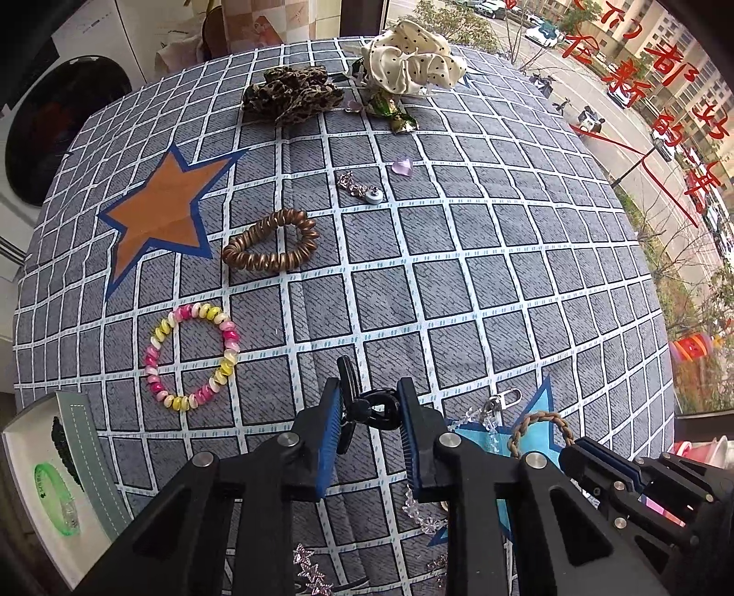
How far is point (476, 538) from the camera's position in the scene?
43 millimetres

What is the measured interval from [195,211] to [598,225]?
0.379m

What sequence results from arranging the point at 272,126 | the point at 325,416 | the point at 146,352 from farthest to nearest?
the point at 272,126
the point at 146,352
the point at 325,416

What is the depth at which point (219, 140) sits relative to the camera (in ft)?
0.648

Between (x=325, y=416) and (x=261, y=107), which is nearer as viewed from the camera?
(x=325, y=416)

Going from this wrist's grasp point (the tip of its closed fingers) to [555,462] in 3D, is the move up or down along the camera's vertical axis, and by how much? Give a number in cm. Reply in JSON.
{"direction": "down", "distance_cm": 7.6}

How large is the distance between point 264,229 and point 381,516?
19.3cm

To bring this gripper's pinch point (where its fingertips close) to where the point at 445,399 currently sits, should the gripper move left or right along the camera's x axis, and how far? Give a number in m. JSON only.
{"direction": "right", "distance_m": 0.046}

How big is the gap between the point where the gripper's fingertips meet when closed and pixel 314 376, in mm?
41

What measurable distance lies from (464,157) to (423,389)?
0.197 metres

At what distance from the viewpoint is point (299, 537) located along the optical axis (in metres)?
0.130

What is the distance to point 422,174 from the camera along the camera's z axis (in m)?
0.203

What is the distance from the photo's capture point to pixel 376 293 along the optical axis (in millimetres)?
174

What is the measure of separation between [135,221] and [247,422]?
0.193m

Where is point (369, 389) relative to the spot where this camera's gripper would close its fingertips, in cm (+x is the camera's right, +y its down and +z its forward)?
(0.0, 0.9, 2.7)

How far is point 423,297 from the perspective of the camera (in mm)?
174

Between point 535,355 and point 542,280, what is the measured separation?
0.060 m

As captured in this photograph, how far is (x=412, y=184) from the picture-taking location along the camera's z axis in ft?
0.643

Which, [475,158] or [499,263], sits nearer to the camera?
[499,263]

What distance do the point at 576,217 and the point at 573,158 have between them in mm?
114

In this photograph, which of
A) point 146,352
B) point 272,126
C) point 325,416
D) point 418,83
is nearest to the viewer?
point 325,416

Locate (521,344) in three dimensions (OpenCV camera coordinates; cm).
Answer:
(10.4, 2.1, 17.4)

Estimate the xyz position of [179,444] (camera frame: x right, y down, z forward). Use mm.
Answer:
(-121, 83, 136)

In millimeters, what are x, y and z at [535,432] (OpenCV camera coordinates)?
(114, 82, 159)

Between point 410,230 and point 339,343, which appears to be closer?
point 339,343

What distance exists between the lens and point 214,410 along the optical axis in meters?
0.145

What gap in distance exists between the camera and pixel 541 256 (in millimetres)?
196
